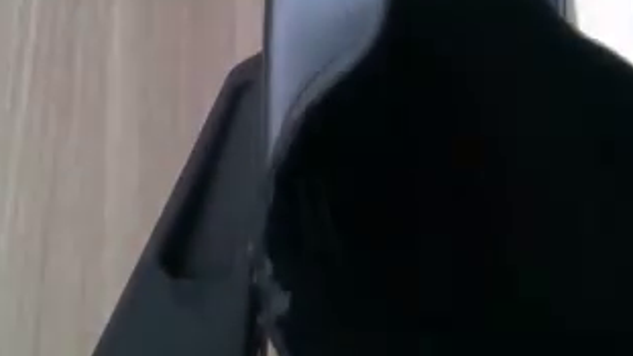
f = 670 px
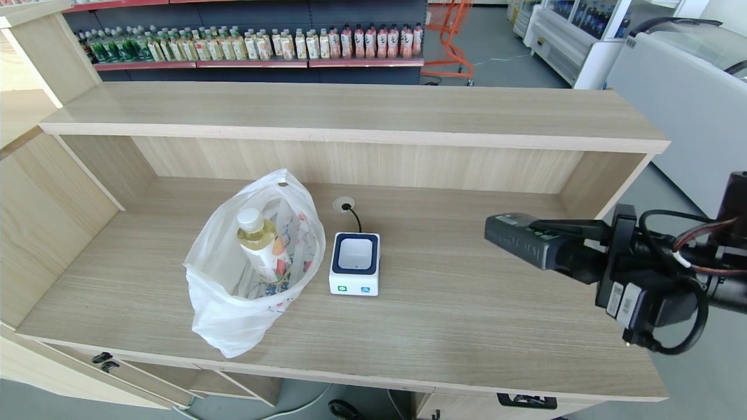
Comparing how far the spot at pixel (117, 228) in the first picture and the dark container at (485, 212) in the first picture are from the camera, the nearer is the dark container at (485, 212) in the first picture.
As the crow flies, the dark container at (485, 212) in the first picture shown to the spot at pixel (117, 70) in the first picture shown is 35.5 cm.
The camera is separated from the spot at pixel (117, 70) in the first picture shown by 37.9 cm.
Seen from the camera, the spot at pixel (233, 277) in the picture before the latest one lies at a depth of 8.3 cm.
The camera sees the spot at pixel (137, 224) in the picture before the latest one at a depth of 39.0 cm.
